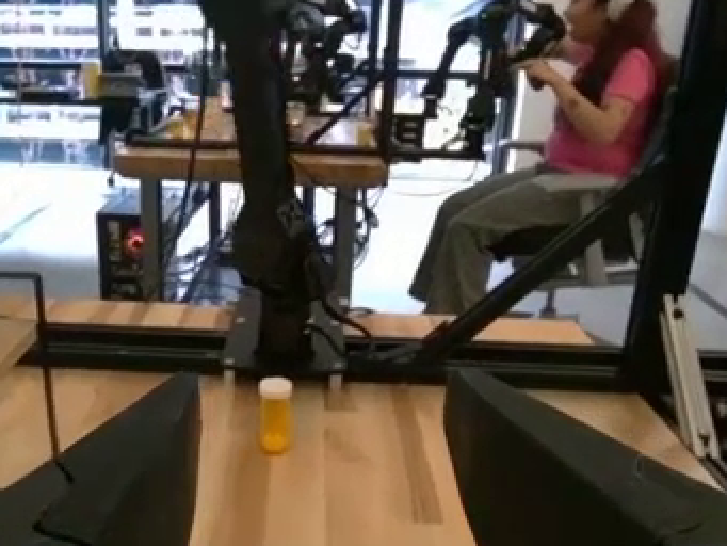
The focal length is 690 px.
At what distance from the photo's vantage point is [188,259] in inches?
110.70

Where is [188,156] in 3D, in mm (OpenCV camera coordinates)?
(-497, -329, 1908)

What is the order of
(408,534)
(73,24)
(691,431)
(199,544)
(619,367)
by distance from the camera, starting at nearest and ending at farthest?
(199,544) < (408,534) < (691,431) < (619,367) < (73,24)

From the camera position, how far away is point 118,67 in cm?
361.8

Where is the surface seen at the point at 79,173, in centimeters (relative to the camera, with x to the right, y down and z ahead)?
(-173.1, -60.8, 401.5)

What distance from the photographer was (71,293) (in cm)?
282.1

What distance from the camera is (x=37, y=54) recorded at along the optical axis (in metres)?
3.756

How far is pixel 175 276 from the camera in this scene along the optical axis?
259.6cm

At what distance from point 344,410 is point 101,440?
595 mm

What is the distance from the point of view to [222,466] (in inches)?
21.93

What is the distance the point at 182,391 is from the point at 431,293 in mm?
2371

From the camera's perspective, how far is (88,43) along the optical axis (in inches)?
148.76

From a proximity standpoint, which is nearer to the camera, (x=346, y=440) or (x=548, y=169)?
(x=346, y=440)

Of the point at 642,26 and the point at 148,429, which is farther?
the point at 642,26

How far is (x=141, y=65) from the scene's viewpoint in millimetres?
3652

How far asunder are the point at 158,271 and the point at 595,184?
1388mm

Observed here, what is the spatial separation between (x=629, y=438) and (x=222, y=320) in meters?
0.451

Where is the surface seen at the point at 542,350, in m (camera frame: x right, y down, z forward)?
(0.187, 0.084, 0.775)

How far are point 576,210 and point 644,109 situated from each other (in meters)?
0.344

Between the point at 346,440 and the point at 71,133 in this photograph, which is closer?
the point at 346,440

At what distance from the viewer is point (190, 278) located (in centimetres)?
274.6

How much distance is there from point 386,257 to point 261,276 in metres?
2.694

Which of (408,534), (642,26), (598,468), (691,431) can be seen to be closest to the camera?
(598,468)
